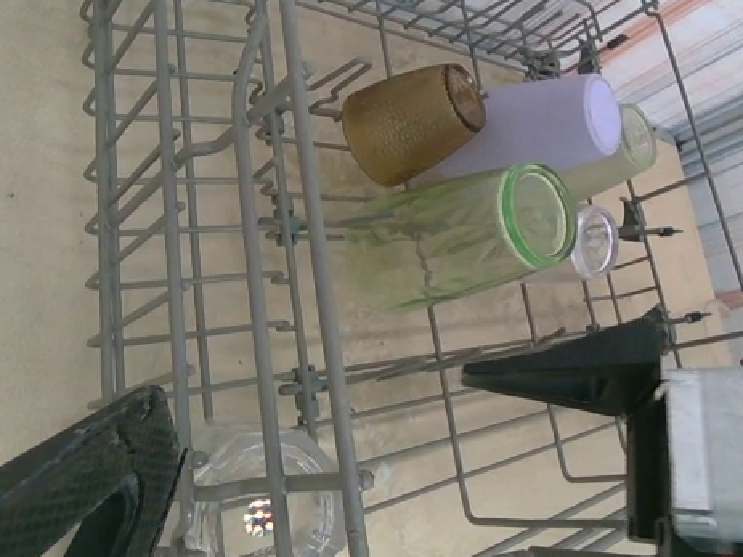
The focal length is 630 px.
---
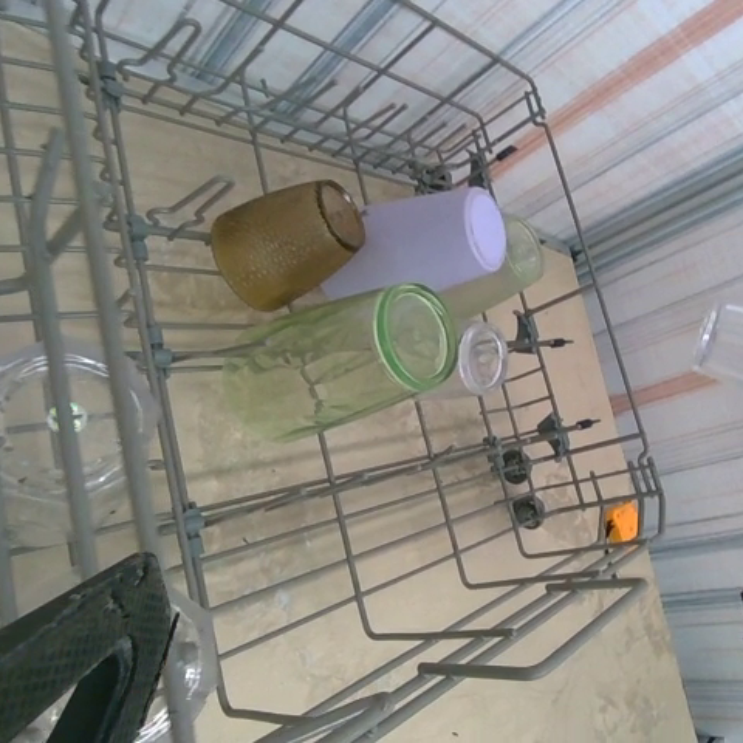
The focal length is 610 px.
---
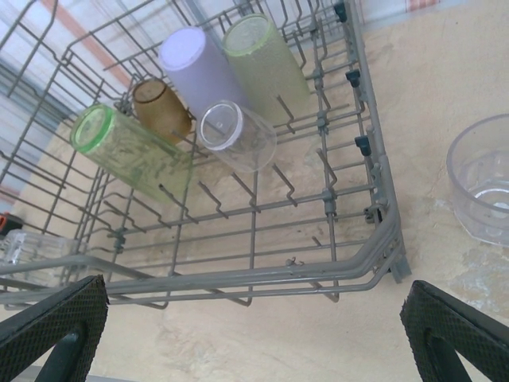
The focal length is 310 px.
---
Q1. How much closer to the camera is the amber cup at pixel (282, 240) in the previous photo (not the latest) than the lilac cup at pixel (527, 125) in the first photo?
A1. 3.1 inches

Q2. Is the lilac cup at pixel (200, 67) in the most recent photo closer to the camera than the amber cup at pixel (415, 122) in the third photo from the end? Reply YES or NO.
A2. YES

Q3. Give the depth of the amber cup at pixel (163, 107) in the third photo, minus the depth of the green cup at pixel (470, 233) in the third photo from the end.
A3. 3.2 inches

